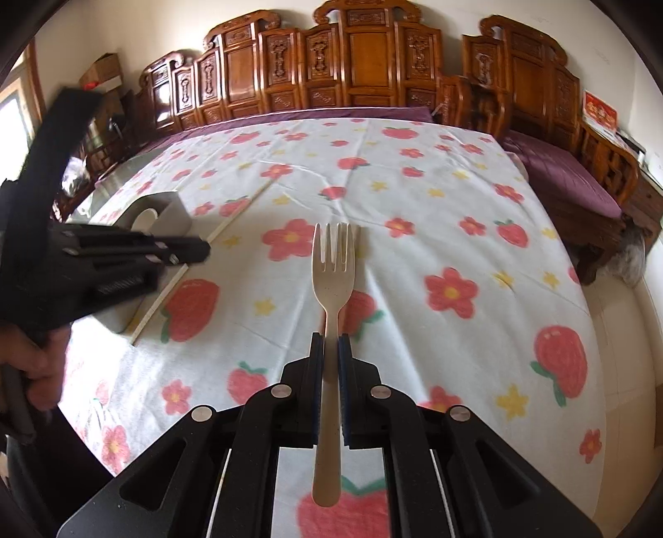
From where this photo was taken, how far away is the cream fork at pixel (x=332, y=273)?
~15.9 cm
Tell me the distance between the point at (x=279, y=76) and the cream fork at pixel (x=332, y=273).
~137.2 cm
Could you estimate how far the point at (x=352, y=87) is from the camera?
~97.5 cm
Camera-to-point at (x=490, y=116) range?
~58.2 cm
What's the distance from my viewpoint to the point at (x=222, y=288)?
~24.8 cm
dist the point at (x=395, y=277) to the point at (x=222, y=288)?
~17.4 cm
Between the point at (x=447, y=390) and the point at (x=279, y=76), which is nearer the lens?
the point at (x=447, y=390)
